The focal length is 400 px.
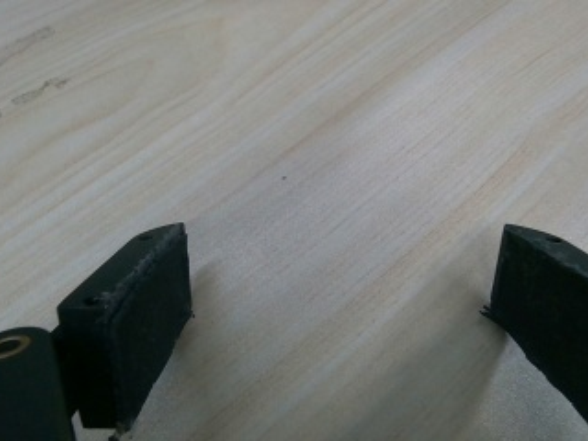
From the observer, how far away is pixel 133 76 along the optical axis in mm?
138

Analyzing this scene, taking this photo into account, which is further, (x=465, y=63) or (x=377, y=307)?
(x=465, y=63)

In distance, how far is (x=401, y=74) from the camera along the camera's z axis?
0.136 metres

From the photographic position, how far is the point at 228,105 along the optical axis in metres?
0.132

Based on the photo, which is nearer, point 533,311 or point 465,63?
point 533,311

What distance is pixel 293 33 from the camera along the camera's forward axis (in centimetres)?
14.5

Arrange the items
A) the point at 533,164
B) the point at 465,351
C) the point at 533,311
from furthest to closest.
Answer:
the point at 533,164 > the point at 465,351 > the point at 533,311

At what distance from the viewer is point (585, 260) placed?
0.070 metres

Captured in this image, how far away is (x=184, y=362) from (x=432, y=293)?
6.6cm

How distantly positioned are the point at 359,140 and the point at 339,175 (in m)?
0.014

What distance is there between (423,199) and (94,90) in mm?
113

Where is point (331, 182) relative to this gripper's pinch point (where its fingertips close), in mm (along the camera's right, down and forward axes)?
(-2, -19, 6)

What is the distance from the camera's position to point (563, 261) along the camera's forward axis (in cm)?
7.0

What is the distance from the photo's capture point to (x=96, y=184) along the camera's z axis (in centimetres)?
12.1

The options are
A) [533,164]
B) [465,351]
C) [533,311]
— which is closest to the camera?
[533,311]

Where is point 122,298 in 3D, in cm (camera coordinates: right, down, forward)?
(-2.7, 1.2, 6.5)

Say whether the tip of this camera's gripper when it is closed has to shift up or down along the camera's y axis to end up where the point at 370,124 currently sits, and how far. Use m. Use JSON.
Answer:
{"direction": "up", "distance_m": 0.039}

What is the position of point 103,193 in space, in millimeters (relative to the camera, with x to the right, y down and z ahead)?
(-56, -8, 119)

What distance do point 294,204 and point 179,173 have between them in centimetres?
3.7

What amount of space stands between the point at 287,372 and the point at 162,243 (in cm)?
4.5

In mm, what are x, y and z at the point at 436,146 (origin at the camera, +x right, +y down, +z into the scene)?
(45, -23, 123)

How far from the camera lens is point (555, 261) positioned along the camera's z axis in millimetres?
71

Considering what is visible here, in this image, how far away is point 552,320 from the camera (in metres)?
0.073

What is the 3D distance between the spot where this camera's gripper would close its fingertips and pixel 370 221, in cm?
1.1

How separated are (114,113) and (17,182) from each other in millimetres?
36

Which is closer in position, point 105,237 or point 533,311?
point 533,311

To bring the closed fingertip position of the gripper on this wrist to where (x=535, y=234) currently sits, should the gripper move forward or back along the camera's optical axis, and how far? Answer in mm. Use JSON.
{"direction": "back", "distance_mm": 32}
